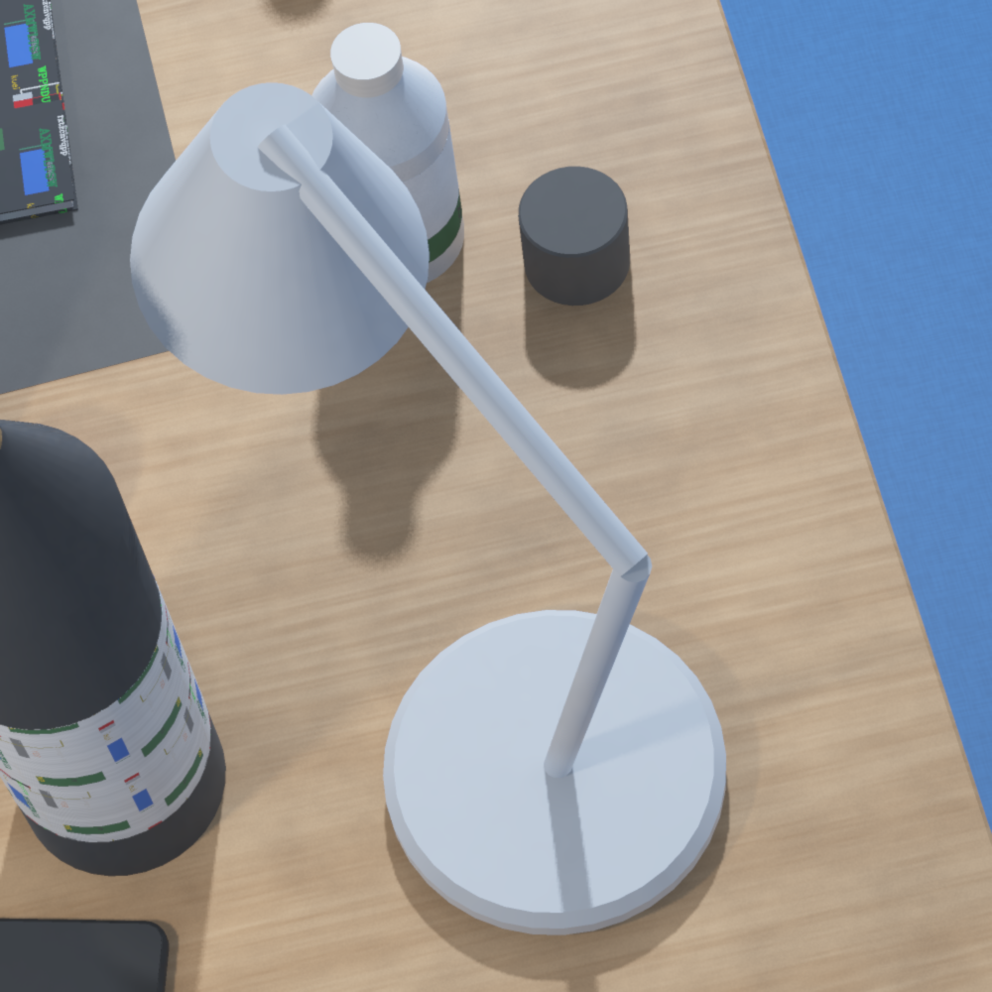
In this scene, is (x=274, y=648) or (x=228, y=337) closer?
(x=228, y=337)

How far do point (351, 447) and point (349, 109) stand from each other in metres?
0.16

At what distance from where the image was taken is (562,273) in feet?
4.18

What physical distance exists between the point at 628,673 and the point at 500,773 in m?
0.07

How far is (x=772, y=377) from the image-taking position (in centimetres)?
127.2

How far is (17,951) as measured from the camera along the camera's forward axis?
3.806 ft

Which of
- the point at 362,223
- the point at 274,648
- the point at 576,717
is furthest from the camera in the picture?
the point at 274,648

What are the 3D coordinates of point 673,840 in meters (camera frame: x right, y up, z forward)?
(0.073, -0.141, 1.152)

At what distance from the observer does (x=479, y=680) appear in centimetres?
119.2

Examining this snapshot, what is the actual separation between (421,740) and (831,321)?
119.9cm

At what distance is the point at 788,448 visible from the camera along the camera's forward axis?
4.115ft

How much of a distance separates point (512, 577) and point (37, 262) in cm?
28.5

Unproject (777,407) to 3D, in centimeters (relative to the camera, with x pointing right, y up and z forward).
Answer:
(12.6, 4.0, 126.5)

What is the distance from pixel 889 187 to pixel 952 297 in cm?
11.9

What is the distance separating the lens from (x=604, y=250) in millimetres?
1263

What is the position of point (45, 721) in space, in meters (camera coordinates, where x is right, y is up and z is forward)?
(-0.167, -0.083, 1.039)

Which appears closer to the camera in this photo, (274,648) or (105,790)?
(105,790)

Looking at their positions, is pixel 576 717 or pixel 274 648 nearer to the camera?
pixel 576 717

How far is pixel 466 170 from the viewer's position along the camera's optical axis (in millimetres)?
1338

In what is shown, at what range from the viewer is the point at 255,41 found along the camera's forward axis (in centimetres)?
138.3

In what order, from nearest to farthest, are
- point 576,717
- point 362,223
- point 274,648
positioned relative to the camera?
point 362,223 → point 576,717 → point 274,648

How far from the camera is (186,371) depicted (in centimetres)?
129.6

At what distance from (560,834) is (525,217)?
0.948 ft
